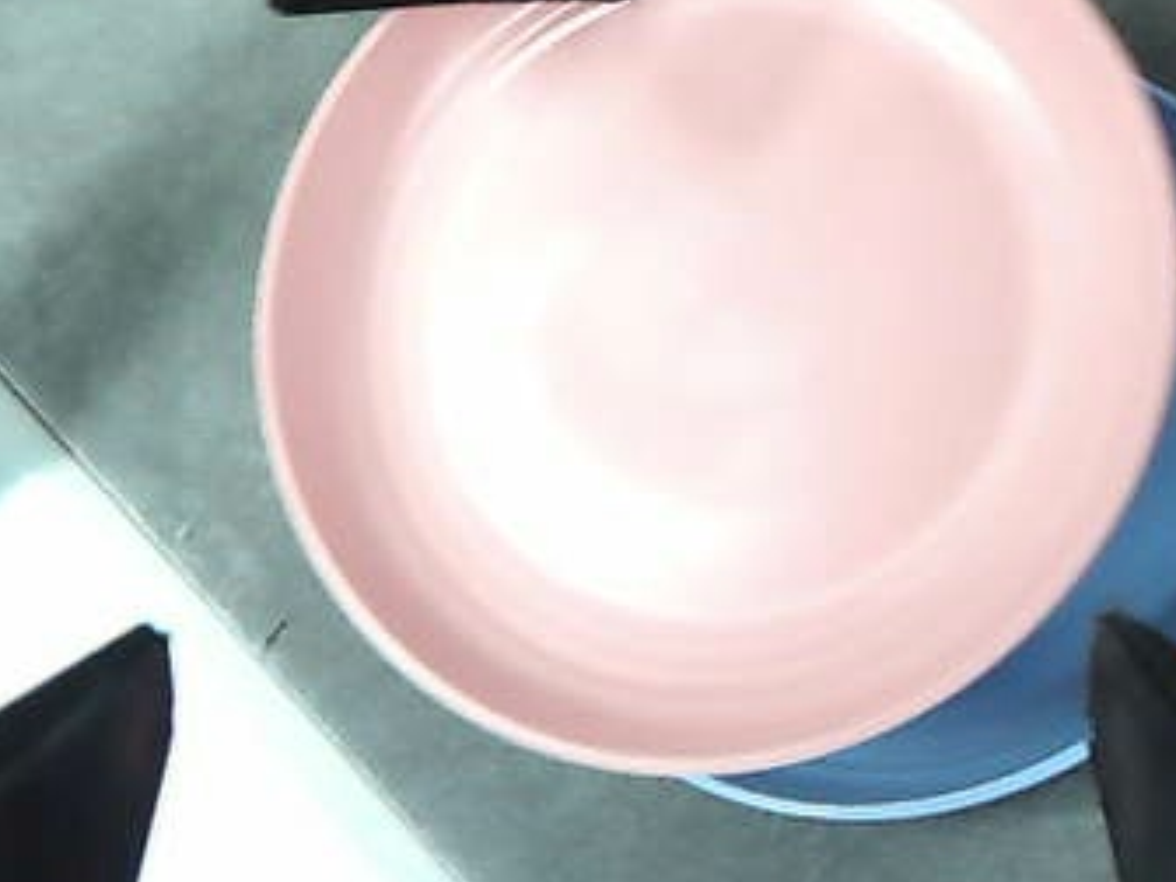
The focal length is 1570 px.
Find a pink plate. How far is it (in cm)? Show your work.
Location: (715, 348)
Endpoints: (338, 594), (1110, 37)
Size in the image = √((1110 - 338)² + (594 - 37)²) = 952 px
Physical size ≈ 19.0 cm
Distance from the camera = focal length · physical size / size in the image = 1570 · 19.0 / 952 = 31.3 cm
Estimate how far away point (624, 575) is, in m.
0.34
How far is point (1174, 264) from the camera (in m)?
0.29
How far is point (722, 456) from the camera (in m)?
0.34
